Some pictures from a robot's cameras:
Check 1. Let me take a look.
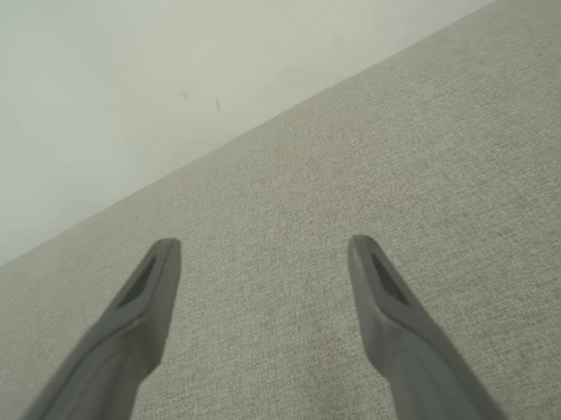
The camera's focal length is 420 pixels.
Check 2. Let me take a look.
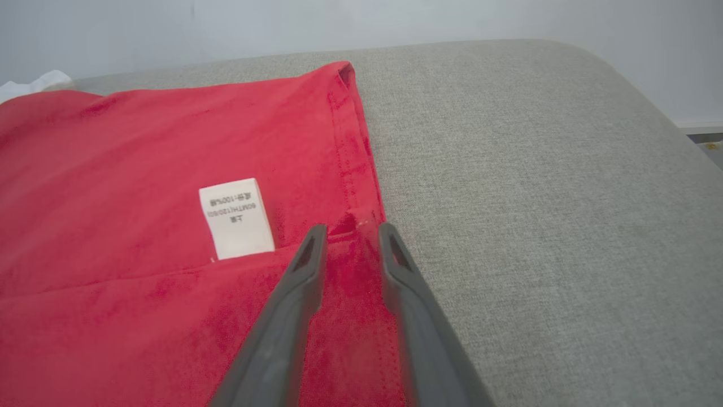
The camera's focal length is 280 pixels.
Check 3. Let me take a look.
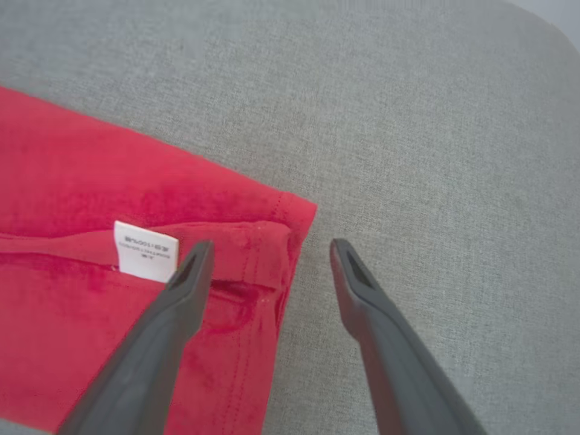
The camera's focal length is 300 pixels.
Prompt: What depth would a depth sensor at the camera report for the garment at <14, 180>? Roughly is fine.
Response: 14 cm

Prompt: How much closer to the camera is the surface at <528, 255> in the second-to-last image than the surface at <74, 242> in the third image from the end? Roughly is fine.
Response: 30 cm

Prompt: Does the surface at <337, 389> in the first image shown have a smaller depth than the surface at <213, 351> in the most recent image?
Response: nope

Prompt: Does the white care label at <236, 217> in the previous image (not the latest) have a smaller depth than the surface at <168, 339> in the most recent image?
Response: nope

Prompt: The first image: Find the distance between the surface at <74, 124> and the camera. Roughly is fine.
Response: 62 cm

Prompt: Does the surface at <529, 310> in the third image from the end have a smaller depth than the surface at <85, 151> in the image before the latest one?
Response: yep

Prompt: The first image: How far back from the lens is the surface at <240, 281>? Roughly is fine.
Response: 25 cm

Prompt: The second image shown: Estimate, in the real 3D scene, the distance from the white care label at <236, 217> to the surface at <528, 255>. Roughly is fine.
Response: 14 cm

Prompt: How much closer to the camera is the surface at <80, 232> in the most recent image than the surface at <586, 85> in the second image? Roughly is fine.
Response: 9 cm

